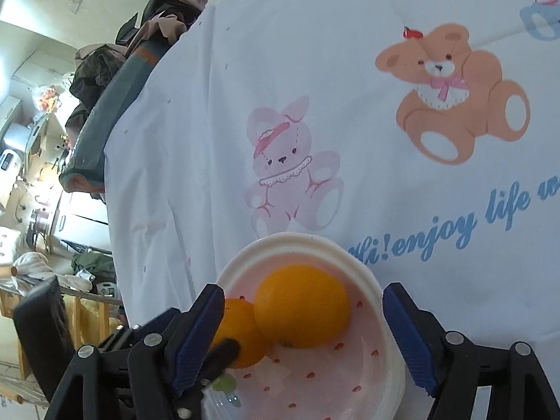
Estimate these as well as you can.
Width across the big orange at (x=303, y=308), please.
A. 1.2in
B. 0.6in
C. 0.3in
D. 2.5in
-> D. 2.5in
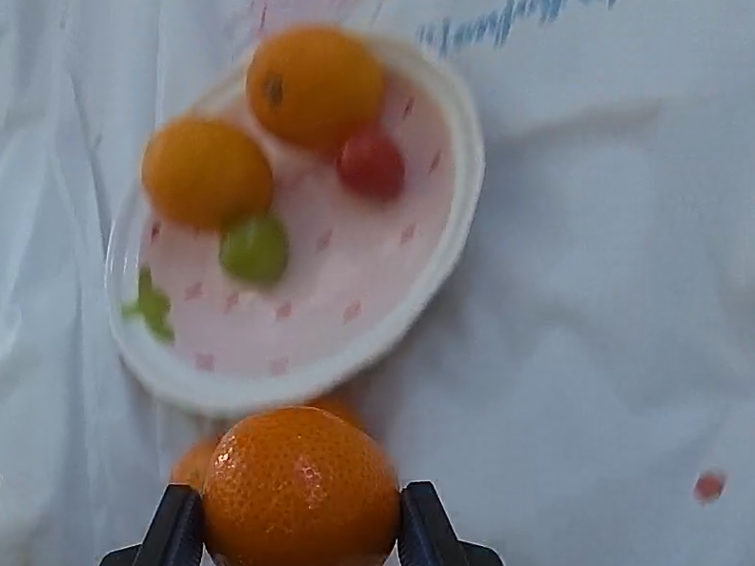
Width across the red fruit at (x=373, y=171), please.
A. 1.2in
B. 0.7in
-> A. 1.2in
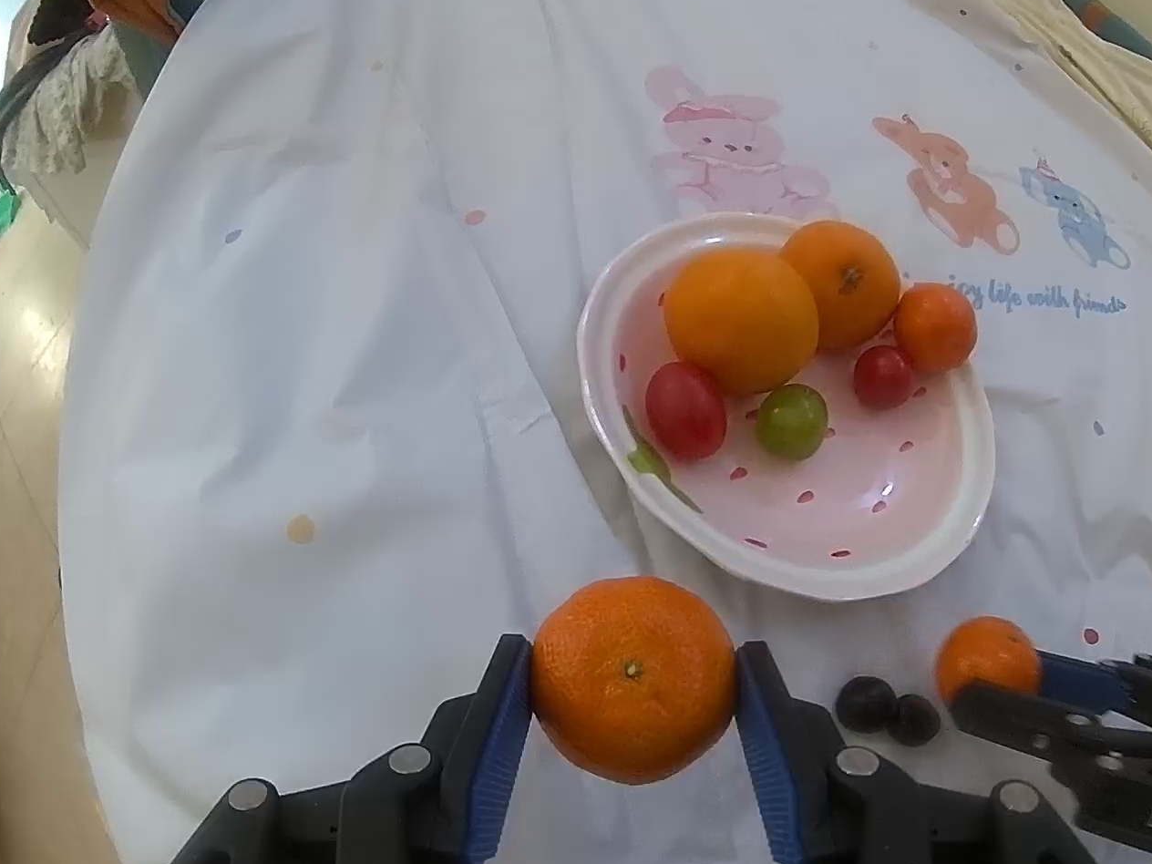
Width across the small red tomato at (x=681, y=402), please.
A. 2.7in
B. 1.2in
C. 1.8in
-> B. 1.2in
